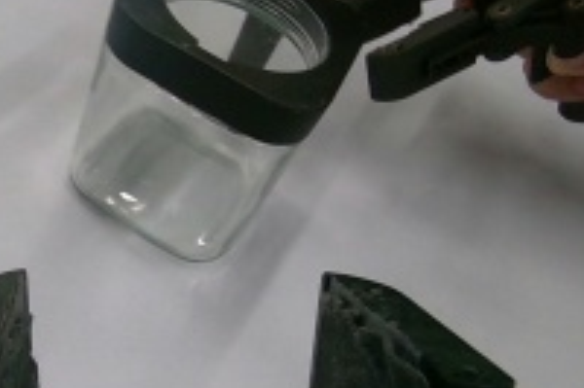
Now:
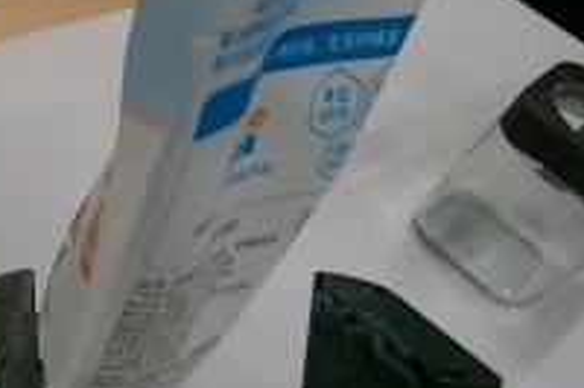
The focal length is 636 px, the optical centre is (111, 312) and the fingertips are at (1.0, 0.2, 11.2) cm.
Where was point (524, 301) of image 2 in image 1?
[216, 252]
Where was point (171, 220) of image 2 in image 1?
out of view
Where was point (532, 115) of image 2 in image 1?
[133, 23]
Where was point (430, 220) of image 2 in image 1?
[95, 168]
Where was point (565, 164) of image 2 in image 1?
[189, 83]
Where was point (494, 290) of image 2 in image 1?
[179, 245]
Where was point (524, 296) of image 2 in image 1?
[217, 244]
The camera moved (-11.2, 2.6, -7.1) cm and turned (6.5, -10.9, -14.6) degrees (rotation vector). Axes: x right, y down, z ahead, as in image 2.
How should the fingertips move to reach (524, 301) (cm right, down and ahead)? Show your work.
Same point in image 1: (216, 252)
Lens distortion: small
With the camera's turn undone = (216, 252) rotated by (-6.5, 10.9, 14.6) degrees = (348, 368)
Parallax in x = 348 - 524 = -176 px
Pixels from centre = 348 - 111 = 237 px
Depth = (focal length * move right - pixels from centre * move ahead) / parallax = (636 * (-11.2) - 237 * (-7.1)) / (-176) = (-7123.2 - (-1682.7)) / (-176) = -5440.5 / (-176) = 30.9 cm
Right of the camera: about 20.3 cm
Down from the camera: about -0.5 cm
Offset = (right, down, depth) - fingertips = (20.3, -0.5, 30.9) - (1.0, 0.2, 11.2) = (19.3, -0.7, 19.7) cm
Between the fingers? no
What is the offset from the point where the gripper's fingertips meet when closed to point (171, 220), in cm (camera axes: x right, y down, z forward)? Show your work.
Same point in image 1: out of view, so can't triangulate
Depth by eye: about 11.3 cm
Right of the camera = (x - centre x) * depth / focal length = (171 - 111) * 11.3 / 636 = 1.1 cm
Down from the camera = (y - centre y) * depth / focal length = (220 - 312) * 11.3 / 636 = -1.6 cm
Offset = (right, down, depth) - fingertips = (1.1, -1.6, 11.3) - (1.0, 0.2, 11.2) = (0.1, -1.8, 0.1) cm
Between the fingers? maybe
